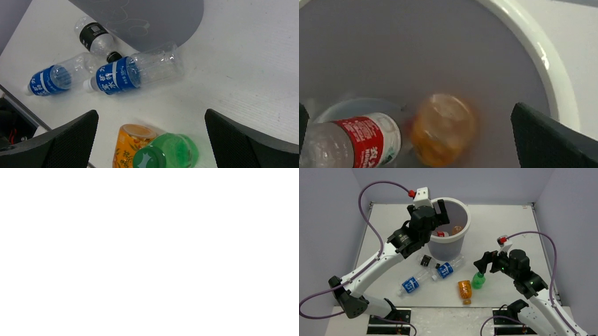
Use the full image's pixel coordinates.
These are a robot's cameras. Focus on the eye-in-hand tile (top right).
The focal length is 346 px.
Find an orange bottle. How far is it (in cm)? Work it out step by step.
Location: (442, 128)
Opposite edges: (417, 157), (465, 102)
Apparent size = √((465 − 417)² + (157 − 102)²) = 73 px
Real size ≈ 8.4 cm
Distance = focal length × real size ÷ apparent size = 346 × 8.4 ÷ 73 = 39.8 cm
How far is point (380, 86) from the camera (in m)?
0.458
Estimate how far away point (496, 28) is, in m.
0.308
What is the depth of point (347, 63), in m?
0.385
